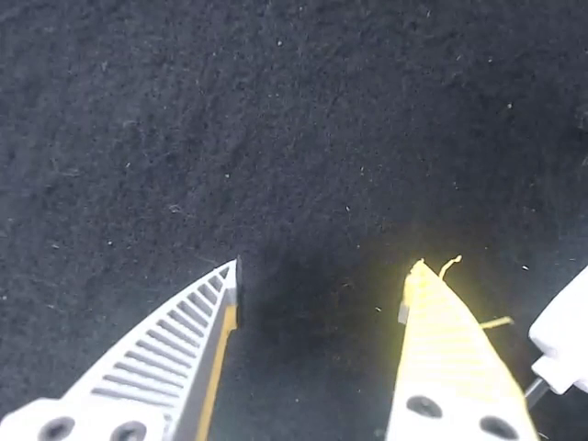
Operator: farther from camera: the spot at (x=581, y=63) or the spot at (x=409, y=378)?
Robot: spot at (x=581, y=63)
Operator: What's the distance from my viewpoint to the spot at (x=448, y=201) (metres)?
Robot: 0.143
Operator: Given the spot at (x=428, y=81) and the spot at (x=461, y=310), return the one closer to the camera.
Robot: spot at (x=461, y=310)
